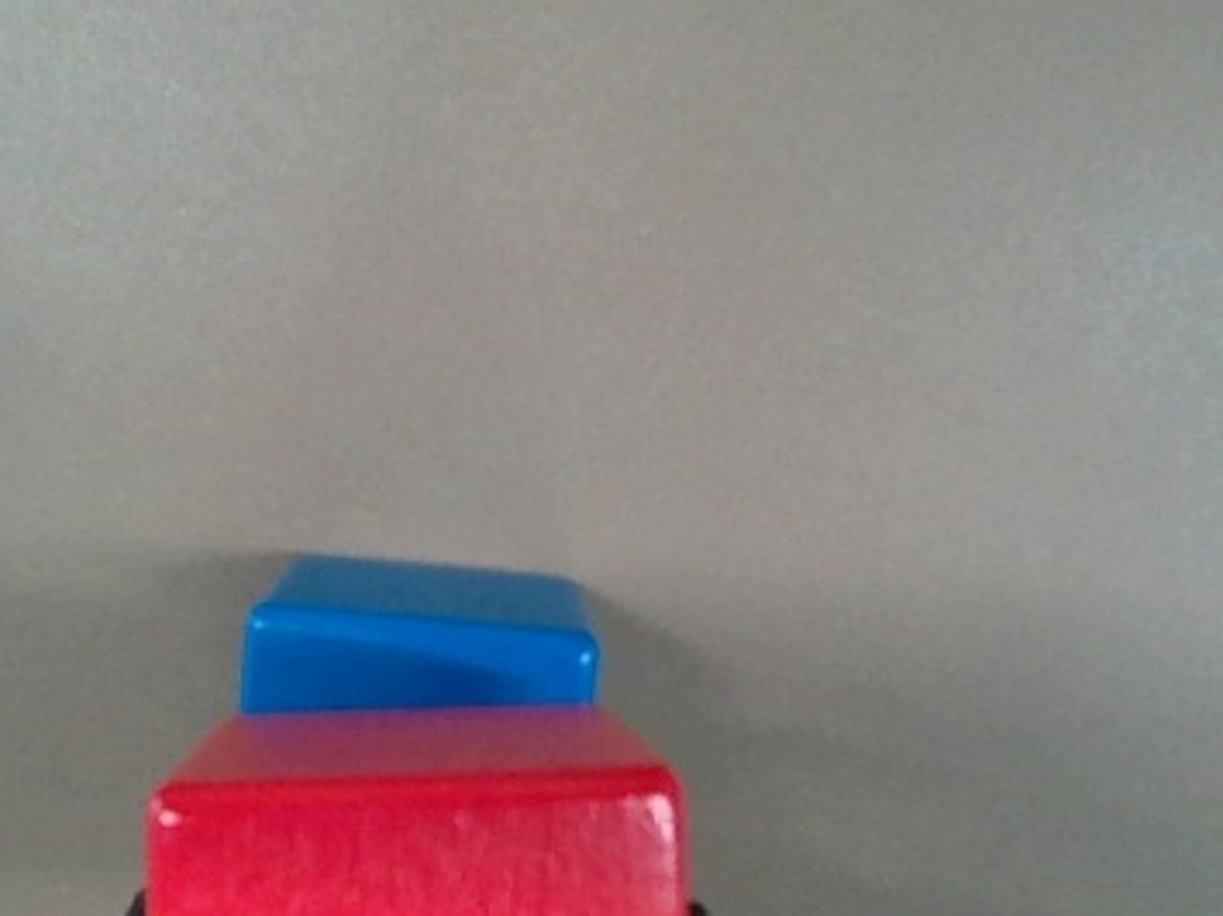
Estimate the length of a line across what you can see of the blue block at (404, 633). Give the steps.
True span ≈ 4.9 cm
Endpoints: (244, 638), (595, 629)
Apparent span = √((595 − 244)² + (638 − 629)²) = 351 px
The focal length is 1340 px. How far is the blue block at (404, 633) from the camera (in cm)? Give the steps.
Depth = focal length × true span ÷ apparent span = 1340 × 4.9 ÷ 351 = 18.7 cm
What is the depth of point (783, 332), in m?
0.226
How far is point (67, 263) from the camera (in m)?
0.220
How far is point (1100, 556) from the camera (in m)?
0.232
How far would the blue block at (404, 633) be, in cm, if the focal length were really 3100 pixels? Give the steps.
Depth = focal length × true span ÷ apparent span = 3100 × 4.9 ÷ 351 = 43.3 cm
